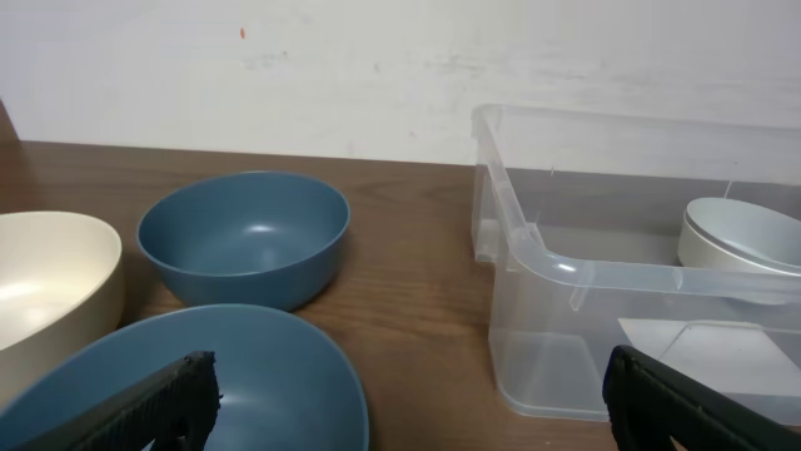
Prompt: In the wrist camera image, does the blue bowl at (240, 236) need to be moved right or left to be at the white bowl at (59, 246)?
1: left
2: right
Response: 1

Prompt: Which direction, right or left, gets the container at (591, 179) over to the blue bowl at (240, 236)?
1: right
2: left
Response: 2

